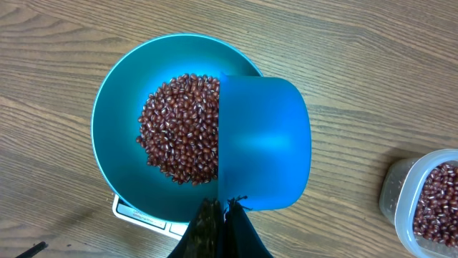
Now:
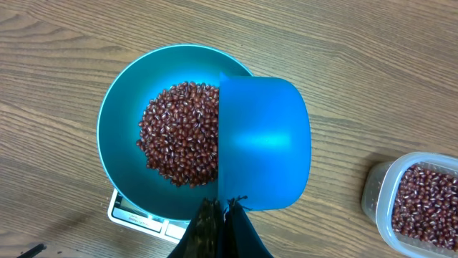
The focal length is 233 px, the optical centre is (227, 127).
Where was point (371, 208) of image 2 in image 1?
[389, 209]
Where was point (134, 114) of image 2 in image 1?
[133, 109]
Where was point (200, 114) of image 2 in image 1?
[201, 108]
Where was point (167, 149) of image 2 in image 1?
[167, 146]
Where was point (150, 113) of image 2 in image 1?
[150, 108]
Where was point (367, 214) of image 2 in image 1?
[385, 215]
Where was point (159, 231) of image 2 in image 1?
[163, 227]
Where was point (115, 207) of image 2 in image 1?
[119, 203]
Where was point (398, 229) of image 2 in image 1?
[420, 233]
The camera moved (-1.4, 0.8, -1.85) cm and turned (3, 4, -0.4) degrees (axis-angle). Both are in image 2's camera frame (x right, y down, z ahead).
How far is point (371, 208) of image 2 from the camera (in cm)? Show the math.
Same point in image 1: (389, 209)
Lens distortion: small
Without the rotation = (389, 209) rotated by (-3, -4, 0.4) degrees = (368, 220)
Parallax in y = 220 - 208 = 12 px
Pixels from centre = 220 - 127 = 93 px
Depth = (focal length * move down - pixels from centre * move ahead) / parallax = (233 * 0.8 - 93 * (-1.85)) / 12 = (186.4 - (-172.05)) / 12 = 358.45 / 12 = 29.9 cm
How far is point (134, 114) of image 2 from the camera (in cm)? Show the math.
Same point in image 1: (133, 109)
Lens distortion: small
Without the rotation = (133, 109) rotated by (-3, -4, 0.4) degrees = (114, 120)
Parallax in x = 114 - 134 = -20 px
Pixels from centre = 114 - 227 = -113 px
Depth = (focal length * move right - pixels from centre * move ahead) / parallax = (233 * (-1.4) - (-113) * (-1.85)) / (-20) = (-326.2 - 209.05) / (-20) = -535.25 / (-20) = 26.8 cm
